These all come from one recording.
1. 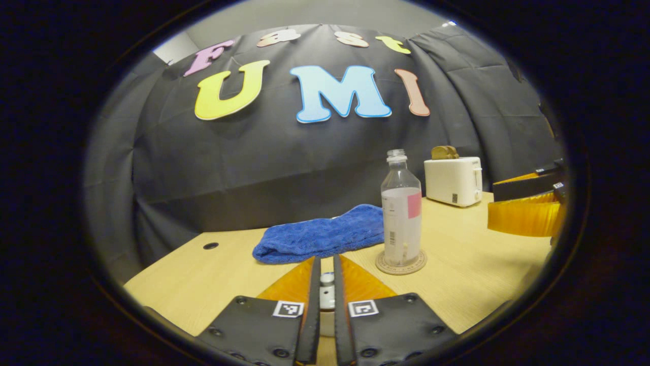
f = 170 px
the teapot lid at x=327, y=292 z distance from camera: 85mm
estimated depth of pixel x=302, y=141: 536mm
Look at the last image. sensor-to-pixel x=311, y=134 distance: 538mm
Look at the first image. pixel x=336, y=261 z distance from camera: 125mm
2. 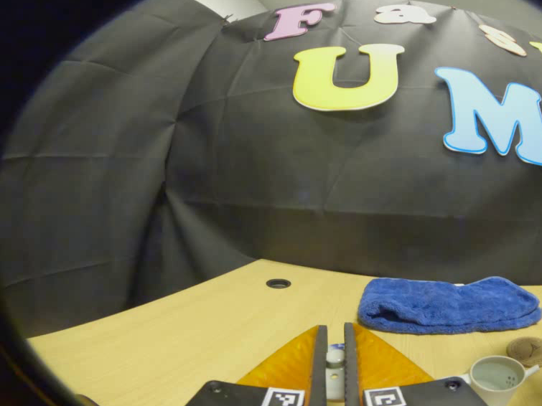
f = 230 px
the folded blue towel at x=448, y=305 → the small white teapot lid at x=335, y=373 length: 347mm
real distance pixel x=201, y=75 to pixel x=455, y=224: 992mm
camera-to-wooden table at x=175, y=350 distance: 217mm
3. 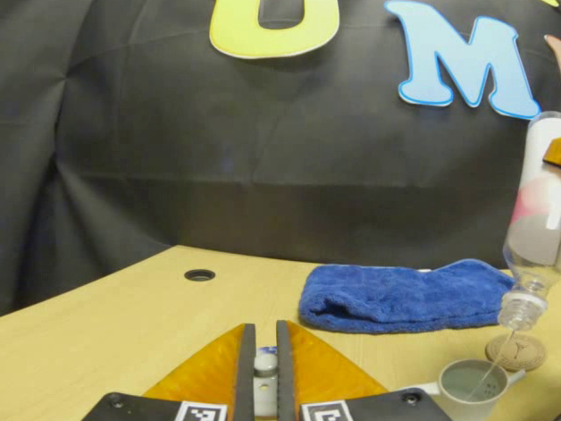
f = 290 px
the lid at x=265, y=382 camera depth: 91mm
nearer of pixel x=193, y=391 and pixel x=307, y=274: pixel x=193, y=391
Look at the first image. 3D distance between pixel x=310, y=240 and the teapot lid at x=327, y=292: 278mm
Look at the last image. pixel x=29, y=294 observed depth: 538mm
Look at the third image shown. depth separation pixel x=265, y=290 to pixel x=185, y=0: 86mm
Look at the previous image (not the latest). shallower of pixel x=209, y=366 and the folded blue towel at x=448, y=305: pixel x=209, y=366
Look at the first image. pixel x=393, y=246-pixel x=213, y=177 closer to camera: pixel x=393, y=246
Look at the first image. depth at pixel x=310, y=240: 353mm
